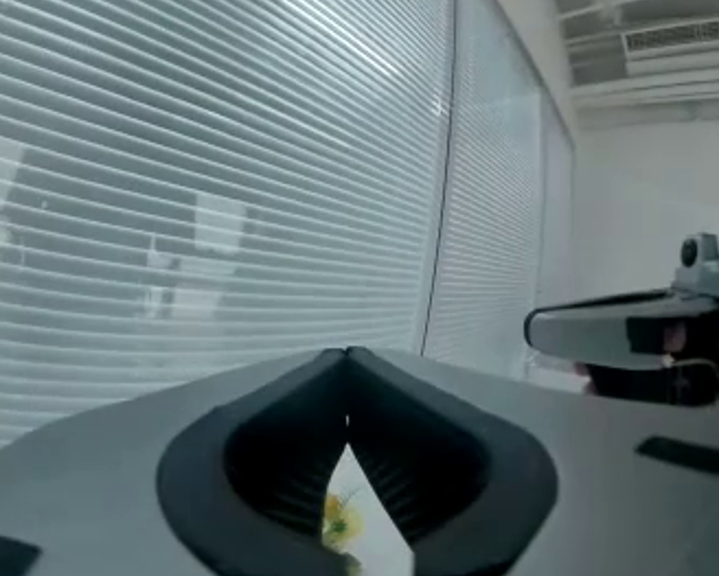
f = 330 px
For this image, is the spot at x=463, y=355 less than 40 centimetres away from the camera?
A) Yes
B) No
B
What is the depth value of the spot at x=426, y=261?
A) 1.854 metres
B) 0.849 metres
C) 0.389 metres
B
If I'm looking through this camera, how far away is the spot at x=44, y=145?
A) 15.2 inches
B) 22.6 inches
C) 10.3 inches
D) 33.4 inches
C
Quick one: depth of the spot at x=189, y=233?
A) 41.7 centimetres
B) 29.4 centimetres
A
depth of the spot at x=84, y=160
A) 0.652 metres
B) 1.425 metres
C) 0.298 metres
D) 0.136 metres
C
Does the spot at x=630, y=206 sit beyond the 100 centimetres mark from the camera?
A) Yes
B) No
A
